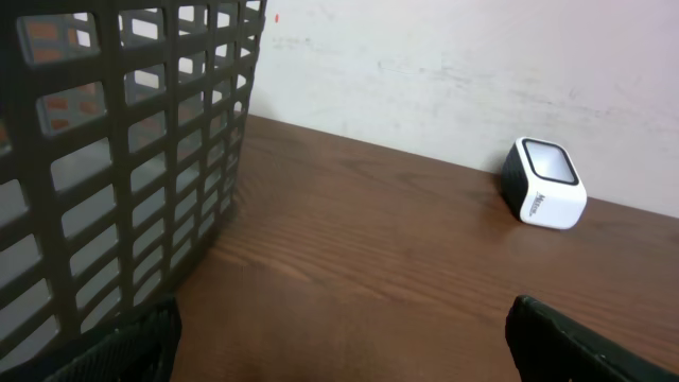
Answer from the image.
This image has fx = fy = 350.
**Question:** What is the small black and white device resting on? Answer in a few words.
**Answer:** A brown wooden surface.

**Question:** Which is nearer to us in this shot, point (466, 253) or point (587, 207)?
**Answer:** point (466, 253)

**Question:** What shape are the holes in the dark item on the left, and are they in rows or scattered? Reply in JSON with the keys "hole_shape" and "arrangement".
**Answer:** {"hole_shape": "rounded rectangles", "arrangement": "rows"}

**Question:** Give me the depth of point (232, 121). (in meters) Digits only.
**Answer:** 0.252

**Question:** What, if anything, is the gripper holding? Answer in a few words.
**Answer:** Nothing; it's empty.

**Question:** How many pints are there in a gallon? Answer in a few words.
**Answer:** Eight pints.

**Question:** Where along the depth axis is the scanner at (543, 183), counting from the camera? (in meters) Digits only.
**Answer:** 0.457

